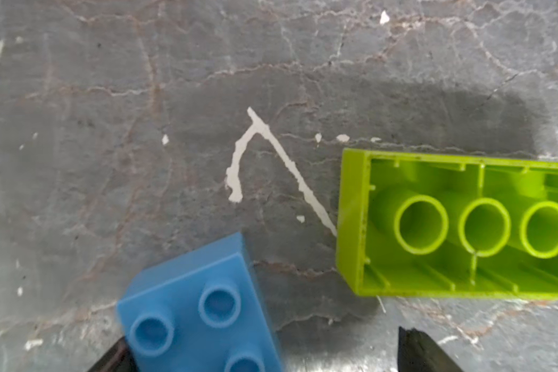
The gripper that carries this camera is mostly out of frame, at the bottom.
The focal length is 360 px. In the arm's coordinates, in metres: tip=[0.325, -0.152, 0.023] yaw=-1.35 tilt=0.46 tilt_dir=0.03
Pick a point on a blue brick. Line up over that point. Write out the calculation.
Blue brick: at (190, 306)
Spot straight below the gripper: (270, 364)
Offset right in the picture ~ -0.020 m
Offset up in the picture ~ 0.019 m
Picture right, in the arm's axes = (cos(yaw), sin(yaw)) = (cos(-1.35), sin(-1.35)) = (0.219, -0.976)
Picture up, in the arm's axes = (-sin(yaw), cos(yaw)) = (0.976, 0.219)
Move = offset right * picture right + offset up * picture up = -0.020 * (0.219, -0.976) + 0.019 * (0.976, 0.219) = (0.014, 0.024) m
Goal = tip + move = (0.325, -0.152) + (0.014, 0.024) = (0.339, -0.128) m
Distance to move = sqrt(0.014**2 + 0.024**2) = 0.028 m
Lined up to begin with (within 0.02 m)? 0.028 >= 0.02, so no
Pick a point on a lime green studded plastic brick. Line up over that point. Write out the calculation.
Lime green studded plastic brick: at (449, 226)
Spot straight below the gripper: (270, 364)
Offset right in the picture ~ 0.044 m
Offset up in the picture ~ 0.034 m
Picture right, in the arm's axes = (cos(yaw), sin(yaw)) = (cos(-1.35), sin(-1.35)) = (0.219, -0.976)
Picture up, in the arm's axes = (-sin(yaw), cos(yaw)) = (0.976, 0.219)
Move = offset right * picture right + offset up * picture up = 0.044 * (0.219, -0.976) + 0.034 * (0.976, 0.219) = (0.043, -0.035) m
Goal = tip + move = (0.325, -0.152) + (0.043, -0.035) = (0.368, -0.187) m
Distance to move = sqrt(0.043**2 + (-0.035)**2) = 0.055 m
Lined up to begin with (within 0.02 m)? 0.055 >= 0.02, so no
